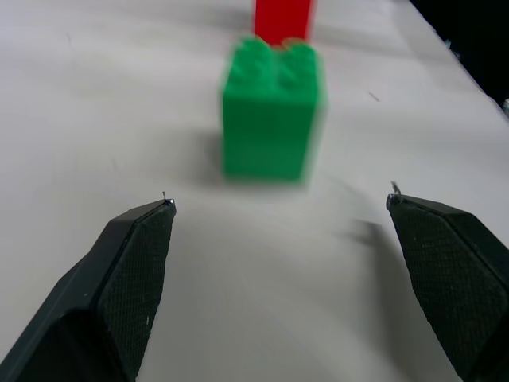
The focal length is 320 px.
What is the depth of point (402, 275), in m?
0.091
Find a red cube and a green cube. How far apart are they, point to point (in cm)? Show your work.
Red cube: pixel (284, 18), depth ≈ 15.5 cm
Green cube: pixel (272, 119), depth ≈ 9.2 cm
Difference across the image ≈ 6.6 cm
Depth difference = 15.5 − 9.2 = 6.3 cm
Distance = √(difference across the image² + depth difference²) = √(6.6² + 6.3²) = 9.1 cm
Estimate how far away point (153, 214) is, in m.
0.084
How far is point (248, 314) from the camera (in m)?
0.081
